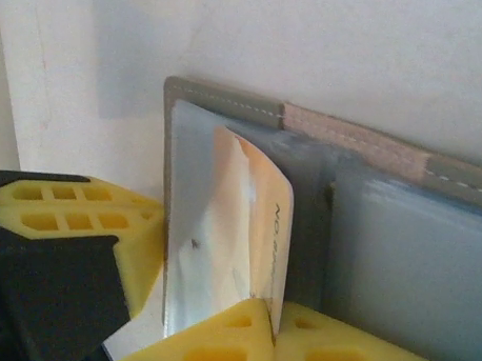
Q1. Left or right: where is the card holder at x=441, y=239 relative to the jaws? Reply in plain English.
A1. Right, I think.

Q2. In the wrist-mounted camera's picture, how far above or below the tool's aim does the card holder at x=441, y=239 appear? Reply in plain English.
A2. About 3.0 cm up.

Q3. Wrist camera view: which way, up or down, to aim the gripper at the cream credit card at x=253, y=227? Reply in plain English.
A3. Up, toward the cream credit card at x=253, y=227.

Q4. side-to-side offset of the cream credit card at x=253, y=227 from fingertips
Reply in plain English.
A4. Close to 0.6 cm left.

